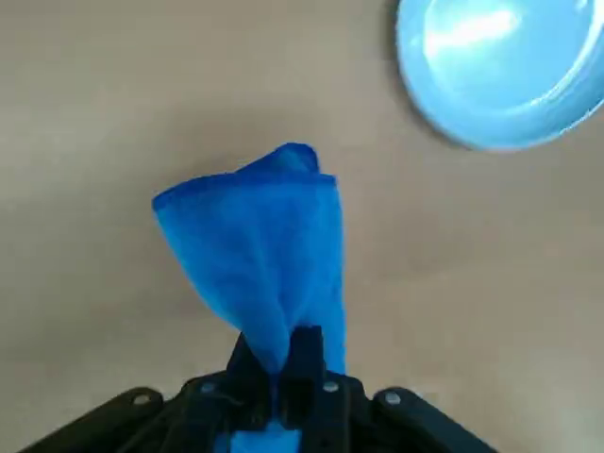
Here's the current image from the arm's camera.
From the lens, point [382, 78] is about 31.4 cm away.
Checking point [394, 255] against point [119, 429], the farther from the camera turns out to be point [394, 255].
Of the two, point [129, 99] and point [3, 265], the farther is point [3, 265].
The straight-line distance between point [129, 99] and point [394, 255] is 28.5 cm.
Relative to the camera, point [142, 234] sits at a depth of 35.8 cm.
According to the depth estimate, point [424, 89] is 30.3 cm from the camera.
